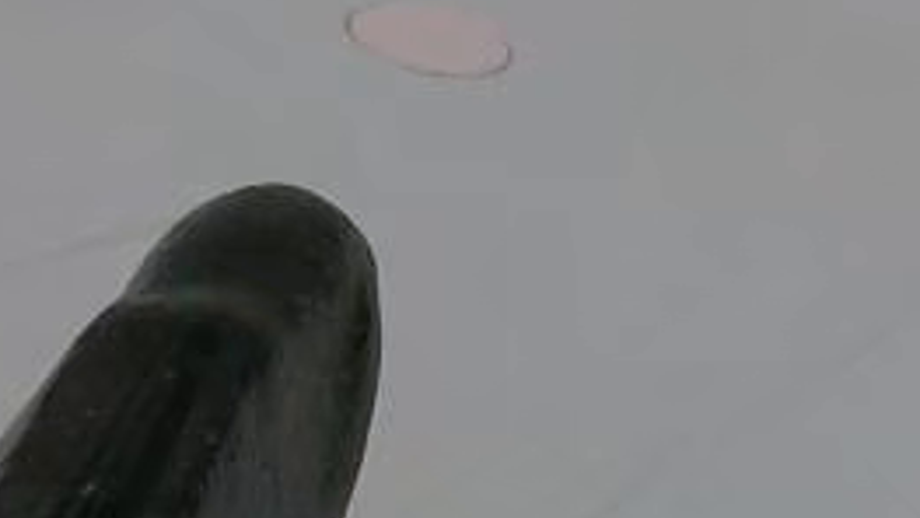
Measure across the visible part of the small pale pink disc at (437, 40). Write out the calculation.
Real span ≈ 5.0 cm
Edge pixels: (347, 32), (510, 47)
Span in pixels = √((510 - 347)² + (47 - 32)²) = 164 px
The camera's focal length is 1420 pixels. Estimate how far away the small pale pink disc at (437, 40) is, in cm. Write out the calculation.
Distance = focal length × real span / span in pixels = 1420 × 5.0 / 164 = 43.3 cm
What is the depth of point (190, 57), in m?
0.373
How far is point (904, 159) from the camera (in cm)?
44.3
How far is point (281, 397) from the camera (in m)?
0.077
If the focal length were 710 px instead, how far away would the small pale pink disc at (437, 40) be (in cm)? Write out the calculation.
Distance = focal length × real span / span in pixels = 710 × 5.0 / 164 = 21.6 cm
